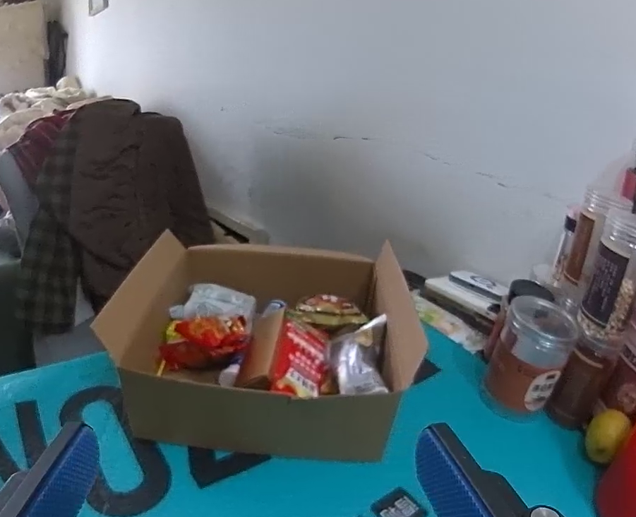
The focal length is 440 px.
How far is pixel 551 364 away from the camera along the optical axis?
37.5 cm

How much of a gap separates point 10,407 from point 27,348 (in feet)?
2.379

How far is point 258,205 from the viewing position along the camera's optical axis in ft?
3.462

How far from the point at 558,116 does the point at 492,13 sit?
0.171m

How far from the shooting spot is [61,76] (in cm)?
235.5

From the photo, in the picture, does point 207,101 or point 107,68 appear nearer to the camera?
point 207,101

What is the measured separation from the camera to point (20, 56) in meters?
2.117

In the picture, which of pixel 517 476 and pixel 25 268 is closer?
pixel 517 476

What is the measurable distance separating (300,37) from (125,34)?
108.6 centimetres

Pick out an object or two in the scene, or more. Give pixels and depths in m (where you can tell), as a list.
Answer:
- lime [606,436]: 0.340 m
- red carton [299,361]: 0.383 m
- clear bag [359,365]

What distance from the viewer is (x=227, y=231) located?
45.78 inches

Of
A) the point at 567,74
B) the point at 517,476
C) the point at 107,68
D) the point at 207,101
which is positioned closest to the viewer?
the point at 517,476

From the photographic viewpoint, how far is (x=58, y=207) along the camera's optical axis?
29.29 inches

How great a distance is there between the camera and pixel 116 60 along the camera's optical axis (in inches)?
62.55

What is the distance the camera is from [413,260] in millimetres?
738

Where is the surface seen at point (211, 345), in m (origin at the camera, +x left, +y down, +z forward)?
(0.096, 0.078, 0.380)

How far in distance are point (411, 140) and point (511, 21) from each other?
0.856 feet

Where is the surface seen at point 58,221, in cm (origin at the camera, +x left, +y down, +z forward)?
(50.9, -8.5, 75.0)
